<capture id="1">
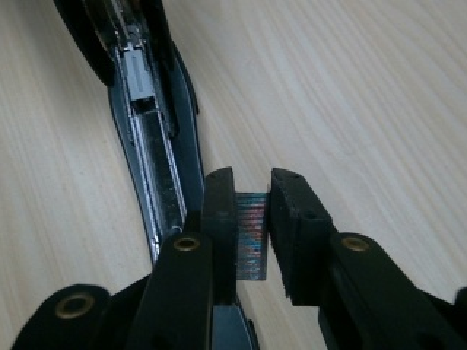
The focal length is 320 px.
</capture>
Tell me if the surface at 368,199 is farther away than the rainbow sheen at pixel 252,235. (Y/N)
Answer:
Y.
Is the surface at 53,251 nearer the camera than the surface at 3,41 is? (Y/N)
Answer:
Y.
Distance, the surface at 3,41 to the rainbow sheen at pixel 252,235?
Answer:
About 238 mm, straight-line.
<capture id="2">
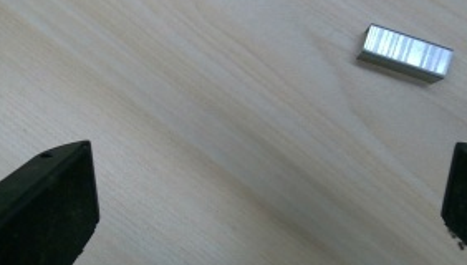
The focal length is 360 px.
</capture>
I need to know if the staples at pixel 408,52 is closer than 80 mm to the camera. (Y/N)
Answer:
N.
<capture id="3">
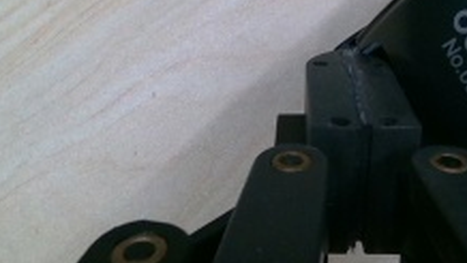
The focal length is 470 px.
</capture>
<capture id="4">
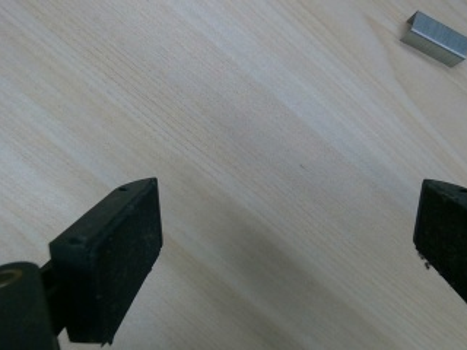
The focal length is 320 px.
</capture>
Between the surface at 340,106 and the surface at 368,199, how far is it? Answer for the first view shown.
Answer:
About 62 mm, straight-line.
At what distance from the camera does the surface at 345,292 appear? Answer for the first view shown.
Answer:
Roughly 61 mm from the viewpoint.
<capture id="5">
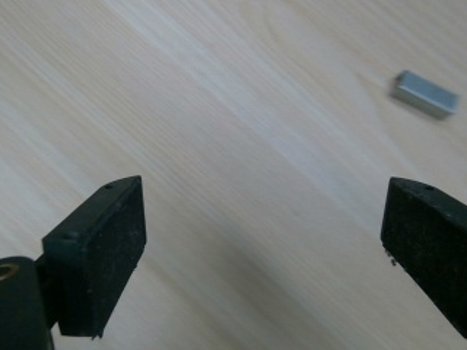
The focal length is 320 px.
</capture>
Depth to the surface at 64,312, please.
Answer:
Close to 65 mm.
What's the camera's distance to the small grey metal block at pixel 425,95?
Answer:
Close to 173 mm.
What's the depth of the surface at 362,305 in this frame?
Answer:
It's roughly 152 mm from the lens.
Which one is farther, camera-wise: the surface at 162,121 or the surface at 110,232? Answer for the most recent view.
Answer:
The surface at 162,121, by depth.
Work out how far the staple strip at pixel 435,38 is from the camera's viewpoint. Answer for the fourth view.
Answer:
154 mm.
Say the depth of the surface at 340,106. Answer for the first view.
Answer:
The camera is 207 mm from the surface at 340,106.
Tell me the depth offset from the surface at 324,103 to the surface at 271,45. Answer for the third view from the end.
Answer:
By about 40 mm.
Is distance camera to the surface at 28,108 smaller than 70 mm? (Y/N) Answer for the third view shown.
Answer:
N.
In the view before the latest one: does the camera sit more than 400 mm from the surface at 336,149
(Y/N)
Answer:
N.
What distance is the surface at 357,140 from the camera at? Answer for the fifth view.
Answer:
Roughly 172 mm.
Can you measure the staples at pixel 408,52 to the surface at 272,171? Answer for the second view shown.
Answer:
They're about 73 mm apart.
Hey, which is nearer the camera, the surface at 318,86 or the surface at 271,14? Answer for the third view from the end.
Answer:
I'd say the surface at 318,86.
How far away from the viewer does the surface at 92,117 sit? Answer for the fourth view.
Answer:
The surface at 92,117 sits about 143 mm away.
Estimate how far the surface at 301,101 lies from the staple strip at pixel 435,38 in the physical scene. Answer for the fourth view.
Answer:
~79 mm
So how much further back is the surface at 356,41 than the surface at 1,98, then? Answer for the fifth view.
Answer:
33 mm behind.
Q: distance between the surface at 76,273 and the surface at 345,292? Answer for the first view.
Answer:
Straight line: 173 mm.
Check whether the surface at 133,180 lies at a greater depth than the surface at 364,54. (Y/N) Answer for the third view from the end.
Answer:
Y.
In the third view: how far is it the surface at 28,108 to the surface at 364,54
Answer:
The distance is about 88 mm.
